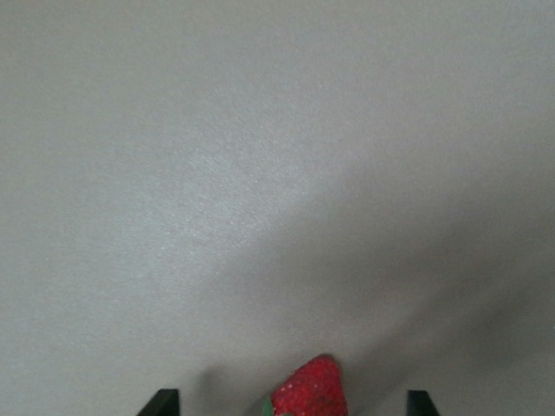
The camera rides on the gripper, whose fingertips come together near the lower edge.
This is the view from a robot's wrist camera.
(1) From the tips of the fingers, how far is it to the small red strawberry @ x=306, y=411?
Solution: 0.015 metres
